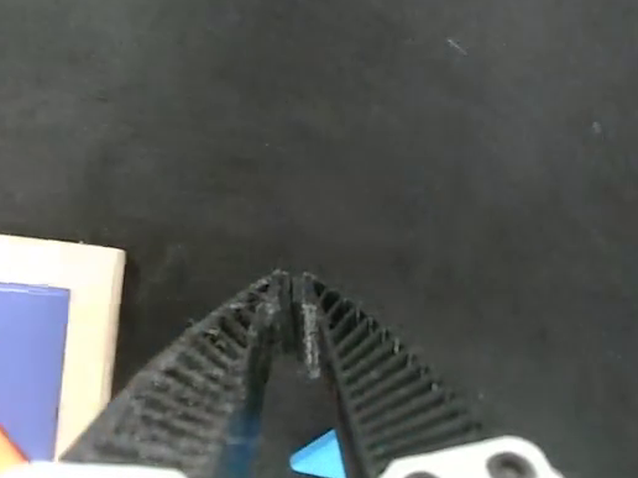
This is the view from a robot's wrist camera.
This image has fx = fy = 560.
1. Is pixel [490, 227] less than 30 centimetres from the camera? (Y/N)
Y
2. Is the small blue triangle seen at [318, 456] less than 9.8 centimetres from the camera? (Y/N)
N
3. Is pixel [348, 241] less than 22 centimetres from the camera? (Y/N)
Y
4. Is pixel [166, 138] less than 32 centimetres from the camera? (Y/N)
Y
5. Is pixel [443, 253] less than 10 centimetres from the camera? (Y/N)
N
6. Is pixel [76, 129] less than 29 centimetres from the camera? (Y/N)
Y
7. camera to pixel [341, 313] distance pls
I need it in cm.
roughly 11.9 centimetres
